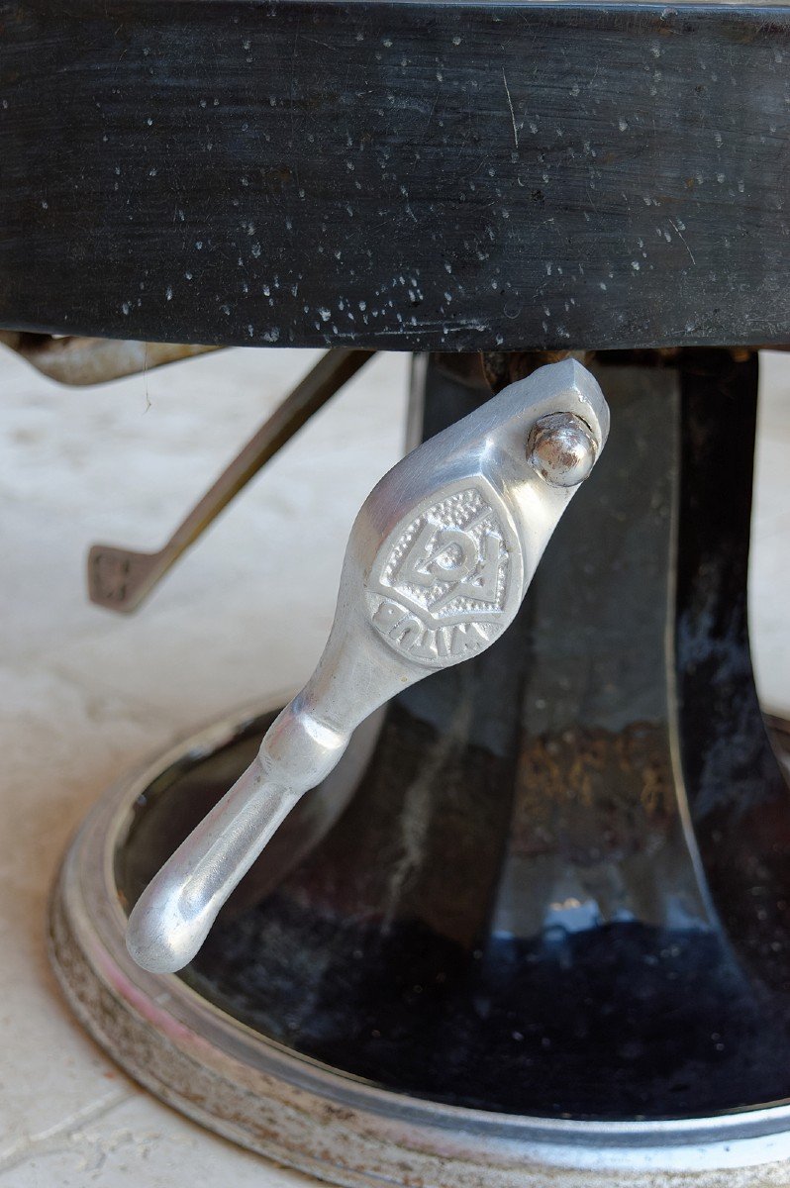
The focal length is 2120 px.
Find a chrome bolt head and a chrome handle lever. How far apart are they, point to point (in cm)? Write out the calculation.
Chrome bolt head: pixel (562, 449), depth ~ 64.2 cm
Chrome handle lever: pixel (393, 620), depth ~ 66.1 cm
Offset across the image ~ 7.3 cm
Depth offset = 66.1 - 64.2 = 1.9 cm
Distance = sqrt(offset across the image**2 + depth offset**2) = sqrt(7.3**2 + 1.9**2) = 7.5 cm
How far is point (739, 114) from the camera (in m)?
0.623
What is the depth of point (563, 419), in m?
0.648
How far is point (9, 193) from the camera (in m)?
0.664
